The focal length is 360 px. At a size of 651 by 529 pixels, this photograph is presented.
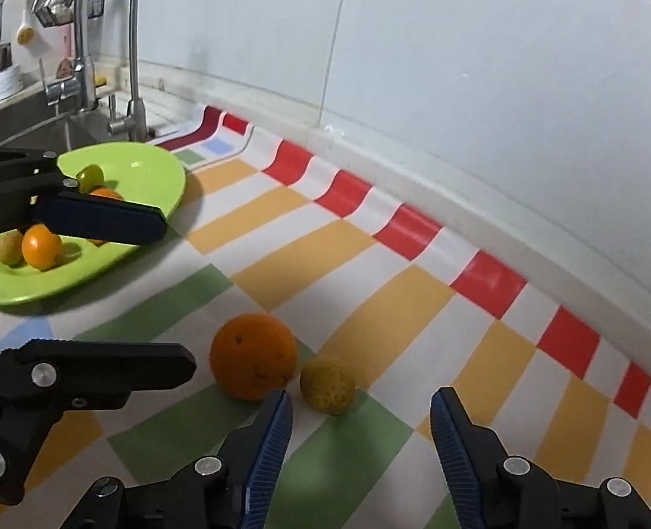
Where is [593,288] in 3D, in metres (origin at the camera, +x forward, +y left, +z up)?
(0.204, -0.187, -0.013)

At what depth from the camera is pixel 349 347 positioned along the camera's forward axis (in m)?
0.198

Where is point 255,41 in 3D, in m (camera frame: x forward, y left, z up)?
(0.330, 0.079, 0.238)

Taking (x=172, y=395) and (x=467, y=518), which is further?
(x=172, y=395)

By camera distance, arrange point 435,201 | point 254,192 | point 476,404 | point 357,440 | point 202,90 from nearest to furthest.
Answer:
point 357,440 → point 476,404 → point 435,201 → point 254,192 → point 202,90

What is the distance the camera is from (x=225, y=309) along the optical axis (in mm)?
207

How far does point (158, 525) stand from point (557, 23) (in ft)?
0.974

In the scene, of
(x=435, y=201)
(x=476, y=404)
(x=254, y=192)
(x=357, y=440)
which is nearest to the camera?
(x=357, y=440)

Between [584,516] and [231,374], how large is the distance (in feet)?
0.459

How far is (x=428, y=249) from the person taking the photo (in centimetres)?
26.8

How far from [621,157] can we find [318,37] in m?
0.262

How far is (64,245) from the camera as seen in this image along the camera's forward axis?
220 millimetres

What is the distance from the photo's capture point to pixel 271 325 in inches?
6.32

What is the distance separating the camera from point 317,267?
24.4cm

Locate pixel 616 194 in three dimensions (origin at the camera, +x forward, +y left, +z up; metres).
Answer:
(0.181, -0.190, 0.052)

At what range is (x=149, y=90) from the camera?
48.7 cm

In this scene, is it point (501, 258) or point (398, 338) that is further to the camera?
point (501, 258)

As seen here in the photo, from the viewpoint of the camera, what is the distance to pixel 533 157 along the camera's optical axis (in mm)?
214

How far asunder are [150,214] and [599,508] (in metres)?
0.178

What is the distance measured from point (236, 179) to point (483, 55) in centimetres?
23.0

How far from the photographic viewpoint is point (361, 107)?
29.1 centimetres

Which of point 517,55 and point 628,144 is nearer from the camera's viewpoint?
point 628,144

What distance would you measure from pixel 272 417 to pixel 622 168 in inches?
9.60
